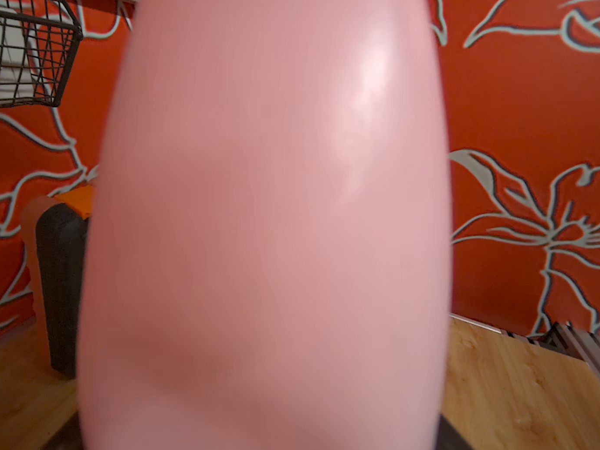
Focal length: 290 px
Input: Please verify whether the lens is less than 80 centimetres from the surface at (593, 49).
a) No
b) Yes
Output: b)
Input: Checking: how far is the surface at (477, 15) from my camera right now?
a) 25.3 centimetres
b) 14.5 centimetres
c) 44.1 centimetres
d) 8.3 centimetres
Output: c)
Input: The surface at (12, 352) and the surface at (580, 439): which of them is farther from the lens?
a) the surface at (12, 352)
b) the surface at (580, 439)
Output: b)
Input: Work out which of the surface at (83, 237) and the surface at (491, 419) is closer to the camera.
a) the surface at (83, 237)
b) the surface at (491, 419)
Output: a)
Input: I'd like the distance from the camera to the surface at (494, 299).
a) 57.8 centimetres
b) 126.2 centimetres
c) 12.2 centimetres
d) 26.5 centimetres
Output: a)
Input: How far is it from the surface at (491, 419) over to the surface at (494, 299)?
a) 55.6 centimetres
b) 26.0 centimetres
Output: b)
